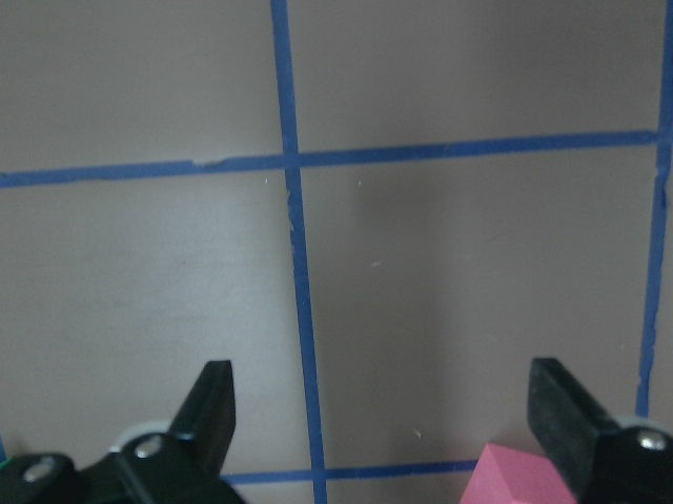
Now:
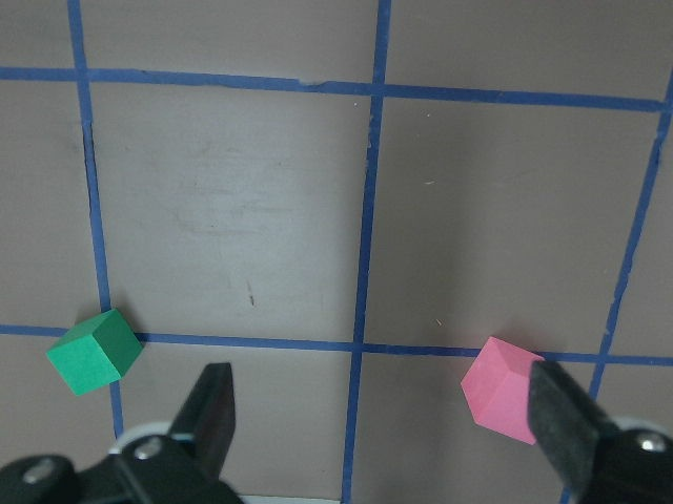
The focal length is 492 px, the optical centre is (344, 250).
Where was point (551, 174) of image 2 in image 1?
[529, 236]
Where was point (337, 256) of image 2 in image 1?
[274, 367]
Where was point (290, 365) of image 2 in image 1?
out of view
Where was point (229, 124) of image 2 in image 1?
[115, 223]
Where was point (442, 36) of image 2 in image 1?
[361, 84]
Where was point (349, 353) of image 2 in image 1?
[309, 483]
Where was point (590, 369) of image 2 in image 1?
hidden
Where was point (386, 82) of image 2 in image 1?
[300, 150]
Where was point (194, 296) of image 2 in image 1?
[105, 434]
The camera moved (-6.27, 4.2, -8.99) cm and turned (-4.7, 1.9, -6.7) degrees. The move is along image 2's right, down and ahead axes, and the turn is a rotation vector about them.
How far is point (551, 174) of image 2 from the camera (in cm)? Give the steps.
Same point in image 1: (529, 236)
Lens distortion: small
With the camera's turn undone = (529, 236) rotated by (4.7, -1.9, 6.7) degrees = (514, 217)
Parallax in y = 217 - 174 = 43 px
Pixels from centre = 217 - 250 = -33 px
Depth = (focal length * move down - pixels from centre * move ahead) / parallax = (492 * 4.2 - (-33) * (-8.99)) / 43 = (2066.4 - 296.67) / 43 = 1769.73 / 43 = 41.2 cm
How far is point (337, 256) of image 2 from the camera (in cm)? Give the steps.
Same point in image 1: (274, 367)
Lens distortion: small
With the camera's turn undone = (274, 367) rotated by (4.7, -1.9, 6.7) degrees = (248, 316)
Parallax in x = 248 - 337 = -89 px
Pixels from centre = 248 - 344 = -96 px
Depth = (focal length * move right - pixels from centre * move ahead) / parallax = (492 * (-6.27) - (-96) * (-8.99)) / (-89) = (-3084.84 - 863.04) / (-89) = -3947.88 / (-89) = 44.4 cm
